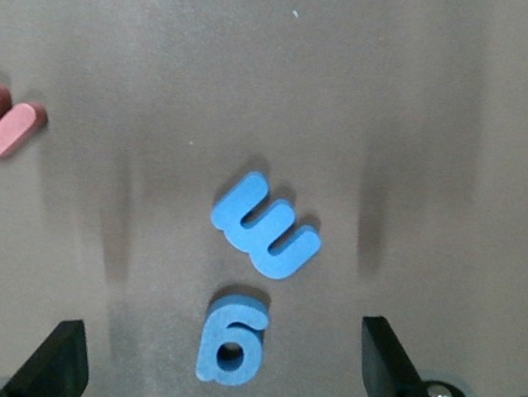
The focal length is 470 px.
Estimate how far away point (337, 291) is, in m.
0.18
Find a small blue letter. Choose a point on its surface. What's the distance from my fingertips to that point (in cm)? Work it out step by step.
Where the fingertips would meet: pixel (225, 324), depth ≈ 16.4 cm
Small blue letter: pixel (236, 321), depth ≈ 17.3 cm
Forward = object depth - fingertip depth = 17.3 - 16.4 = 0.9 cm
Right of the fingertips ≈ 0.3 cm
Down from the fingertips ≈ 0.2 cm
Straight-line distance = √(forward² + right² + down²) = √(0.9² + 0.3² + 0.2²) = 1.0 cm
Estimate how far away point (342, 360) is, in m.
0.18
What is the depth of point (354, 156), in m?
0.17
